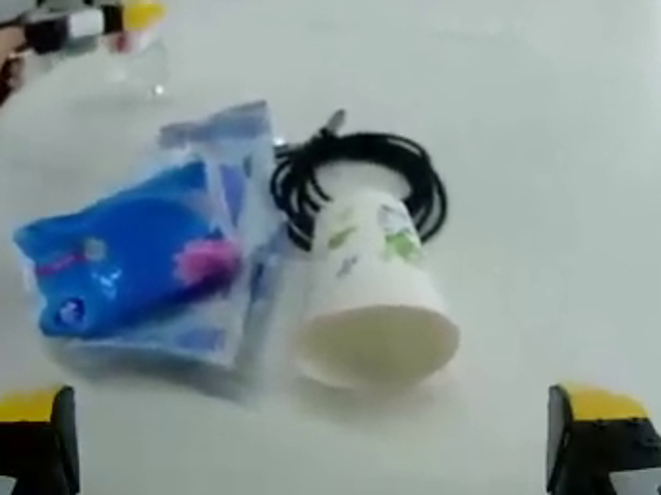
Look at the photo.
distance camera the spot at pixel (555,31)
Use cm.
~42.1 centimetres
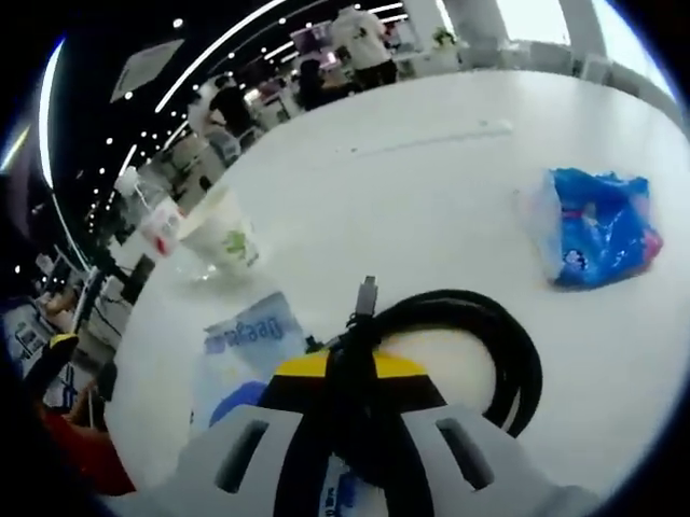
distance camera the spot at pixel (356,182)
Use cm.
~25.1 centimetres
